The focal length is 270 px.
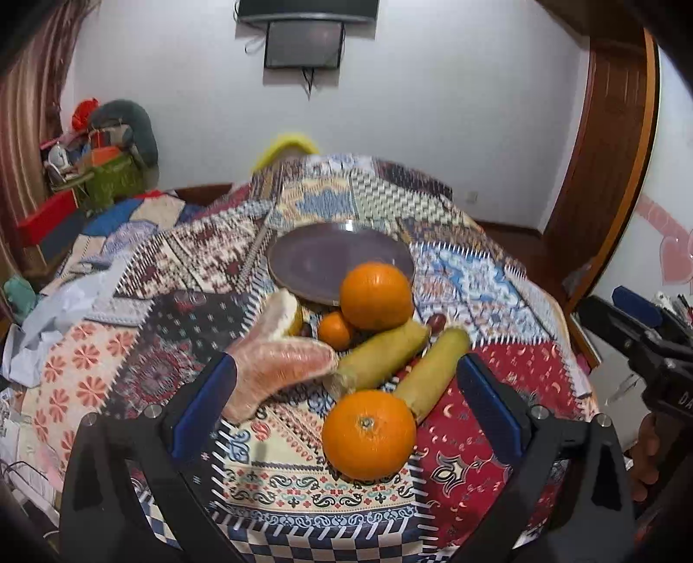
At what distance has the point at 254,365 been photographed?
0.594ft

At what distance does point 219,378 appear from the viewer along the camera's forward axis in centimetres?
8.7

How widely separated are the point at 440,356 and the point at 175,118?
1.719m

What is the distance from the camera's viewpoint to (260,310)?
0.278 m

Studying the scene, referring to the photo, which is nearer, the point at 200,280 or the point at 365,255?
the point at 200,280

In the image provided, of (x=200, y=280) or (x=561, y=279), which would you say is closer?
(x=200, y=280)

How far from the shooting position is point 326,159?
671mm

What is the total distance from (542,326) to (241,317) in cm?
39.3

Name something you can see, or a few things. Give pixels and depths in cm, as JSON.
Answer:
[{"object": "plate", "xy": [320, 259], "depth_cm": 36.3}]

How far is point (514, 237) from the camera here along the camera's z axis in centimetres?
189.8

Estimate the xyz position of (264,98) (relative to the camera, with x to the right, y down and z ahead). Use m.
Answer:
(-0.449, -0.984, 1.155)

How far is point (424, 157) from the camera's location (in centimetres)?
150.0

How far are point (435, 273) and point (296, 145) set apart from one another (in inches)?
51.34

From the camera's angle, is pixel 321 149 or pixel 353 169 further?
pixel 321 149

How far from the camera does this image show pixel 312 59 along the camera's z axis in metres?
0.997

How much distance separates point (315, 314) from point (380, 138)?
142.3 centimetres

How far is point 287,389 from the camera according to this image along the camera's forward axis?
201mm

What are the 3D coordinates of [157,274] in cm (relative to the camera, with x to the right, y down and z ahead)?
(-27.2, -0.6, 31.0)
